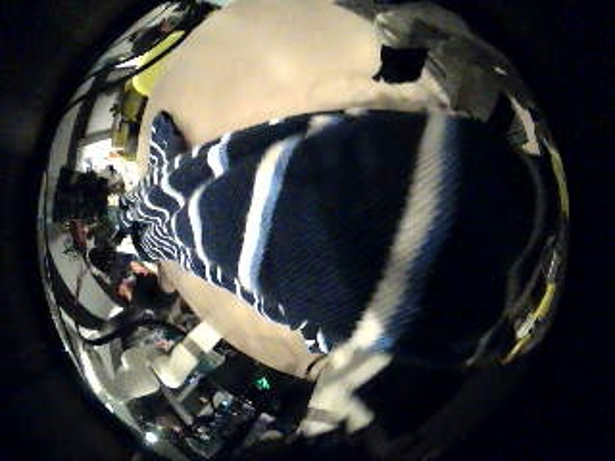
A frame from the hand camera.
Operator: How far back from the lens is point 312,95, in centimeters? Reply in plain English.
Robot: I'd estimate 8.6 centimeters.
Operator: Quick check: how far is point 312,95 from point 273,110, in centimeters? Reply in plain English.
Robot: Around 3.4 centimeters, point to point.
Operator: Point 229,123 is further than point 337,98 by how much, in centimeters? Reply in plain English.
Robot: Estimated 3.4 centimeters.
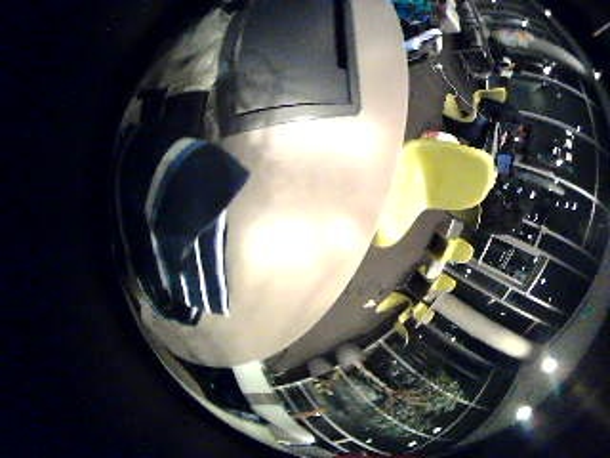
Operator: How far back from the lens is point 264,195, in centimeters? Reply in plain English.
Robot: I'd estimate 11.0 centimeters.
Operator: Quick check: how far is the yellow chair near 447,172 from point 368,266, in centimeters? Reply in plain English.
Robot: Around 128.5 centimeters, point to point.
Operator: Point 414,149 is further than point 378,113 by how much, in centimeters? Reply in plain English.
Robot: Estimated 50.7 centimeters.
